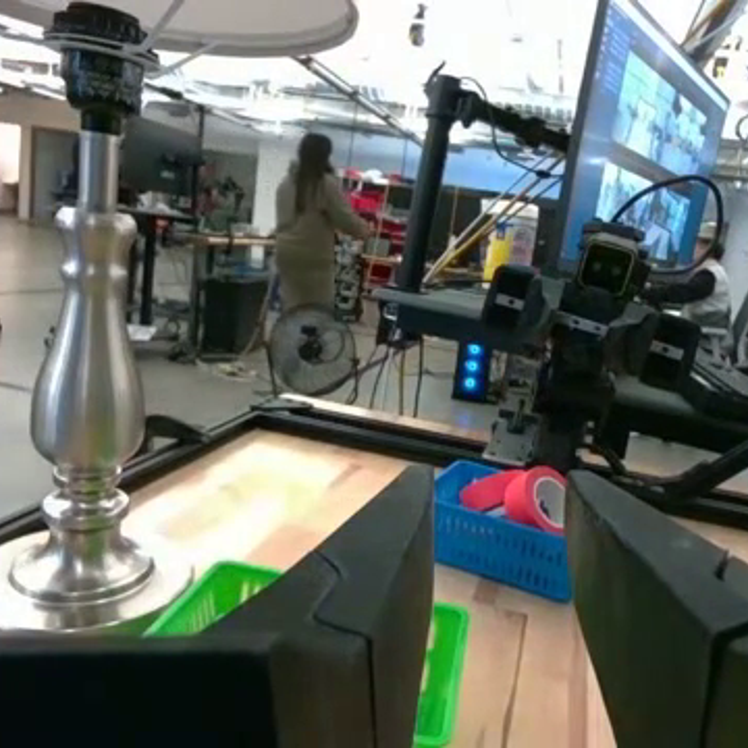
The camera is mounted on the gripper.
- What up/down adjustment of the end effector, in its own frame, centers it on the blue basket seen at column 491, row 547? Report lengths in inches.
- Down: 9.3 inches
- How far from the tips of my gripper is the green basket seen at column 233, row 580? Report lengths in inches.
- 12.1 inches
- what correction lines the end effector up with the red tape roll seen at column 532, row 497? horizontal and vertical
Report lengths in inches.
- Right: 2.3 inches / down: 8.1 inches
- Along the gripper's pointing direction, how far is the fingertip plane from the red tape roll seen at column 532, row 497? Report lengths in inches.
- 14.1 inches
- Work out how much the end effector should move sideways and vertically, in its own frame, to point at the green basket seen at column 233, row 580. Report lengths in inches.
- Left: 4.9 inches / down: 7.0 inches
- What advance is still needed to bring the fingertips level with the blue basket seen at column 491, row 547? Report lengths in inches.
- 13.3 inches
